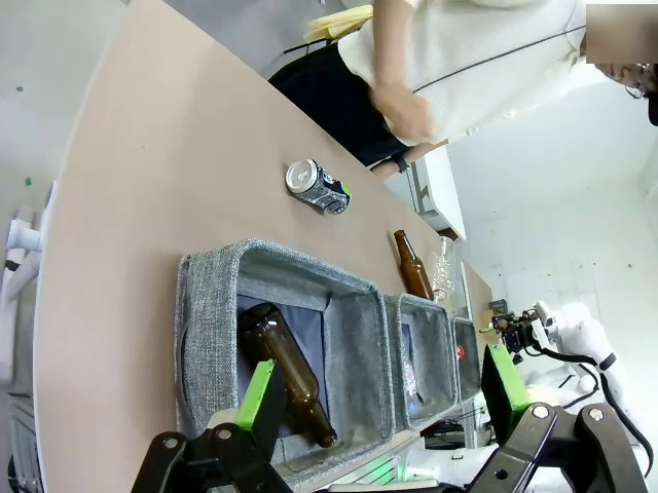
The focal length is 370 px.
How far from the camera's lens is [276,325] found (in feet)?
1.221

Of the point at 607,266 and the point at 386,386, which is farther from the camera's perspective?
the point at 607,266

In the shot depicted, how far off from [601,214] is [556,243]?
0.583m

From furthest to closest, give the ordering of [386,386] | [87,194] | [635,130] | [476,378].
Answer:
[635,130]
[476,378]
[386,386]
[87,194]

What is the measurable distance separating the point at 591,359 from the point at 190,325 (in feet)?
3.161

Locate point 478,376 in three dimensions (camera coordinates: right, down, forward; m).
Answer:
(0.436, 0.340, 1.050)

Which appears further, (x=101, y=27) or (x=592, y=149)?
(x=592, y=149)

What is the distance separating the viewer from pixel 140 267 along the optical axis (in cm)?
29.5

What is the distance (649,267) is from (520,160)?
165.7 centimetres

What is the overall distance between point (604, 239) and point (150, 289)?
3806 millimetres

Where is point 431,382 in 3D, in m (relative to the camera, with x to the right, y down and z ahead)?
(0.208, 0.256, 0.768)

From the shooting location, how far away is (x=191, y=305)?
11.80 inches

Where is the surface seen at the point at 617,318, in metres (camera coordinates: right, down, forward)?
(2.578, 0.488, 2.703)

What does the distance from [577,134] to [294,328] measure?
138.04 inches

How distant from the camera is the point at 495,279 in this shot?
344.0 cm

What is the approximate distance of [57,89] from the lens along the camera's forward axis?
0.976 m

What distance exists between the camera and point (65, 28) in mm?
980

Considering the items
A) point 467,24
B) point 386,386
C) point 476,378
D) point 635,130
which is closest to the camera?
point 386,386

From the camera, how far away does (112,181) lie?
0.924ft

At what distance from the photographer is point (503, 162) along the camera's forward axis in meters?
3.234

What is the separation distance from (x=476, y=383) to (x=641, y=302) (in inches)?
111.90

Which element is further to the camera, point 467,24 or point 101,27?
point 101,27

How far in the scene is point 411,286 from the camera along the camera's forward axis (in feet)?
2.767
